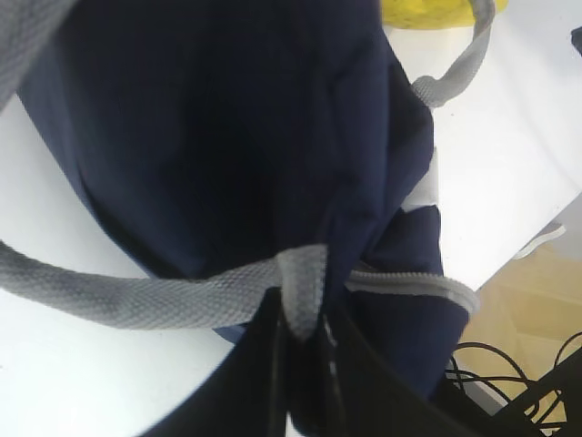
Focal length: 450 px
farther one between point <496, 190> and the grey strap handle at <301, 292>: Point <496, 190>.
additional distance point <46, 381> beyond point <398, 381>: 16.5 centimeters.
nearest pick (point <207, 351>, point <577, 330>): Point <207, 351>.
